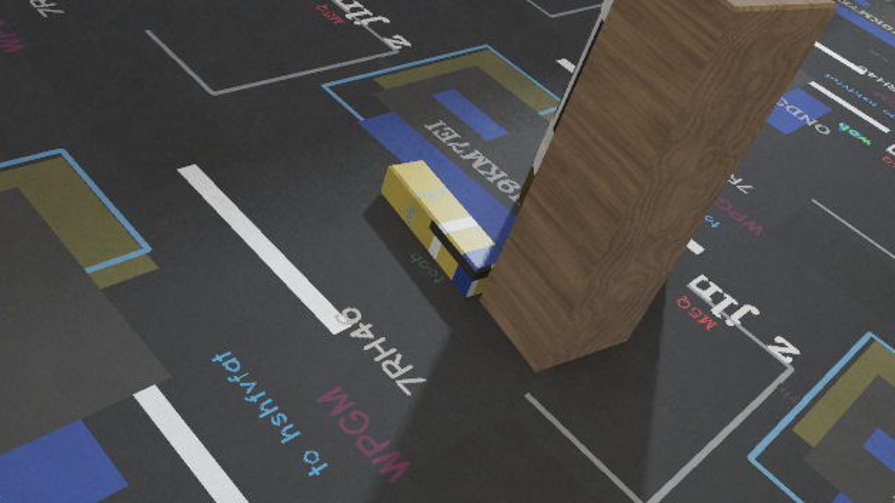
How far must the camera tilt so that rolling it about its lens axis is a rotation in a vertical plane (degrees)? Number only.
39
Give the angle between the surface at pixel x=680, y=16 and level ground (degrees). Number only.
90
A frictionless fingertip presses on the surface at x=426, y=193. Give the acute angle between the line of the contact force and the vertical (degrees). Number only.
1
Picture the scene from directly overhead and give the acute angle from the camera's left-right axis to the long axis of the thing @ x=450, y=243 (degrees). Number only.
55
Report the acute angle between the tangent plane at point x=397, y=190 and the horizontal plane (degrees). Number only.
89
